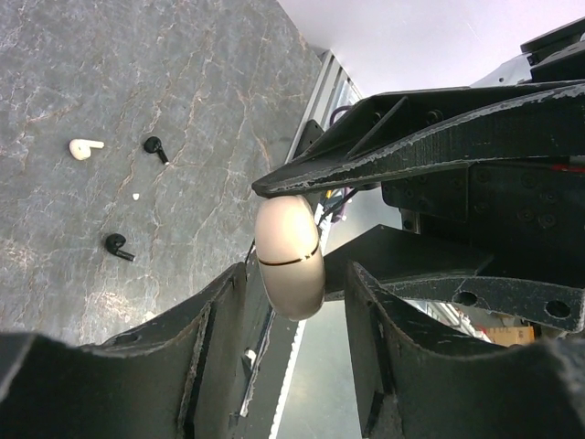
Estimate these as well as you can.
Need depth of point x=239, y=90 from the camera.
About 49.8 centimetres
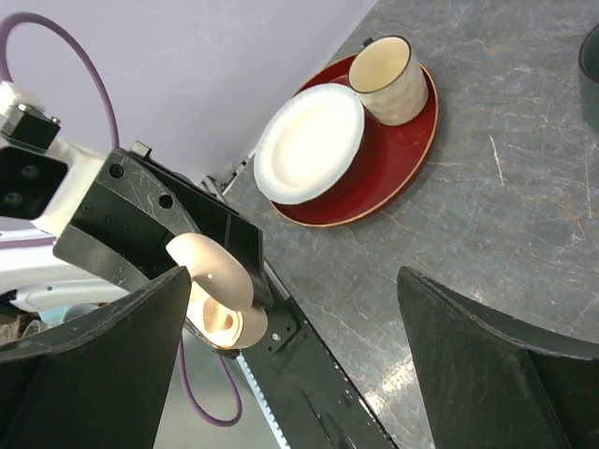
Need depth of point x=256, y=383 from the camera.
About 51.6 centimetres
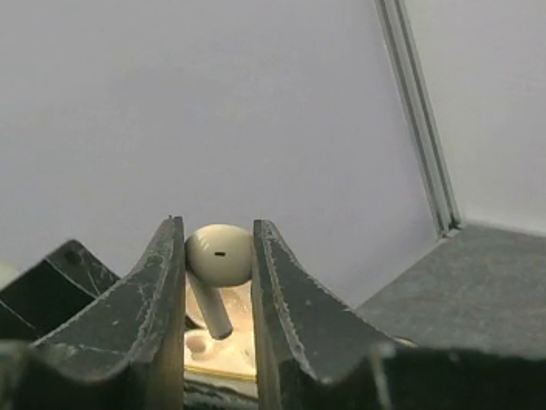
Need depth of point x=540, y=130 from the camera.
About 81.4 centimetres
